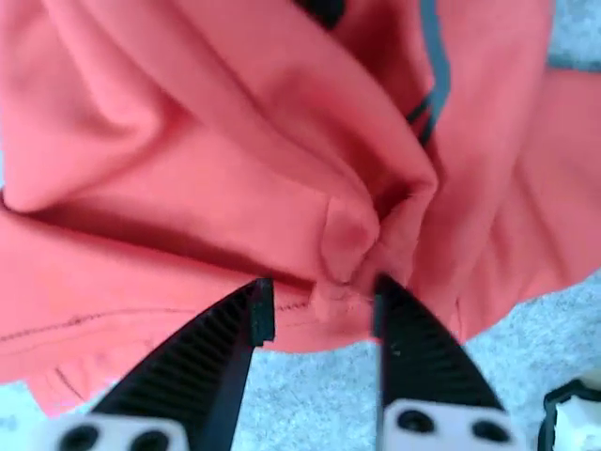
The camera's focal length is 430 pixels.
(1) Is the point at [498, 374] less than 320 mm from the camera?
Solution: Yes
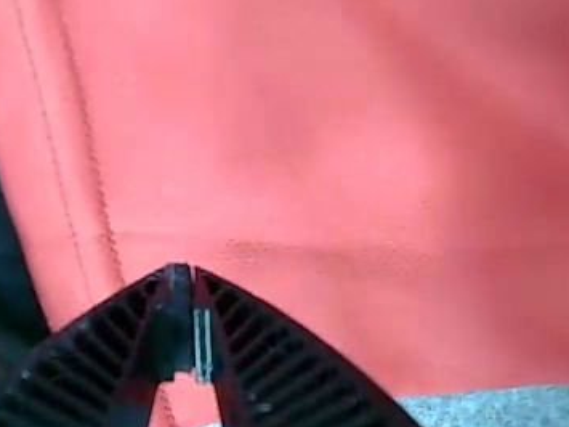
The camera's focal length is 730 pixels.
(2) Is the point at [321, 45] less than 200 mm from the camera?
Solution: Yes
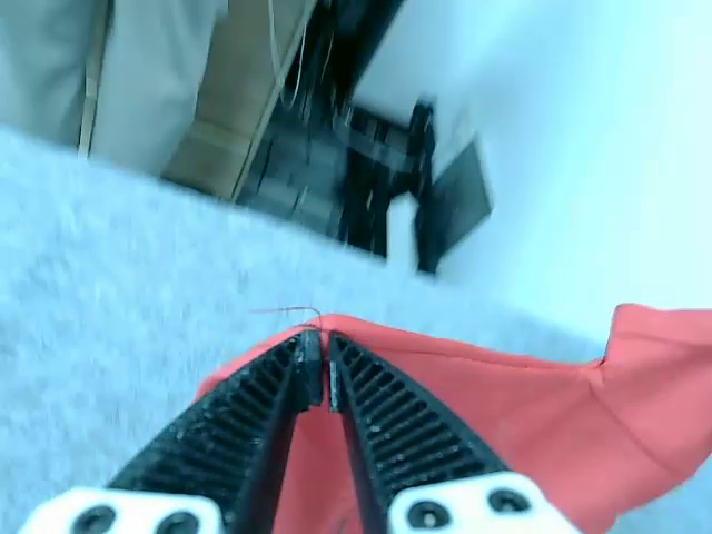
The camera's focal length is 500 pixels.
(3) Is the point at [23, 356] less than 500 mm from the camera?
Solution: Yes
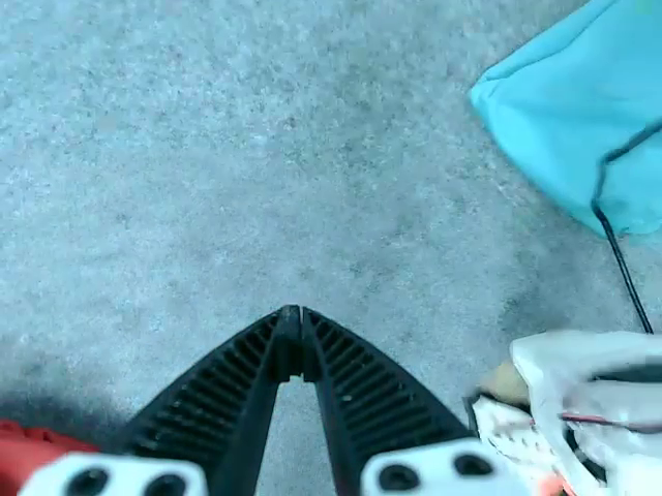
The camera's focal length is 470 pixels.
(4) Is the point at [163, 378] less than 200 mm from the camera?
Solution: No
